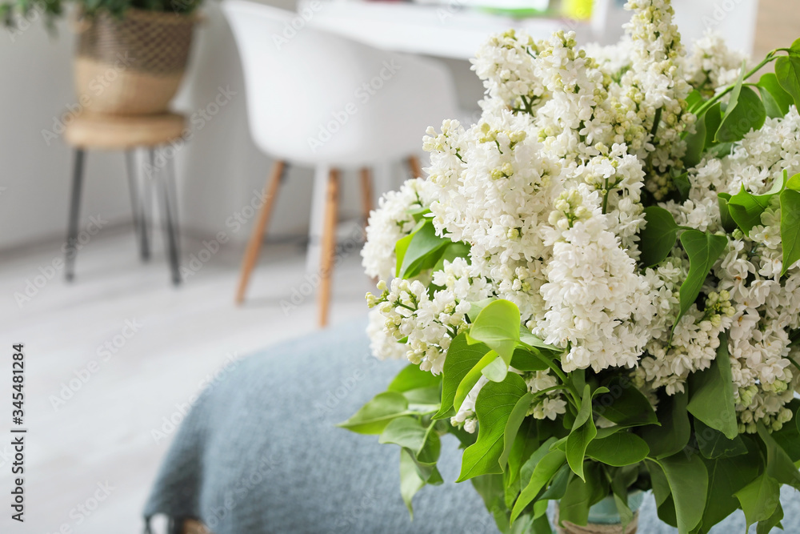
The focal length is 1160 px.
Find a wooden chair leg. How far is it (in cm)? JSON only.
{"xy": [329, 246], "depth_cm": 280.6}
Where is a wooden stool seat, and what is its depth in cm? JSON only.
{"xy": [123, 130], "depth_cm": 292.3}
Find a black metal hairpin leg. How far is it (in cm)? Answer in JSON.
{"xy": [167, 215], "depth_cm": 310.0}
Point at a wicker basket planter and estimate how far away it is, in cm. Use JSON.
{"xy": [132, 62], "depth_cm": 291.8}
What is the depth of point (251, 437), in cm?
166.7
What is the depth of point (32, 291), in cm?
301.5
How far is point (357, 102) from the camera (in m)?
2.625
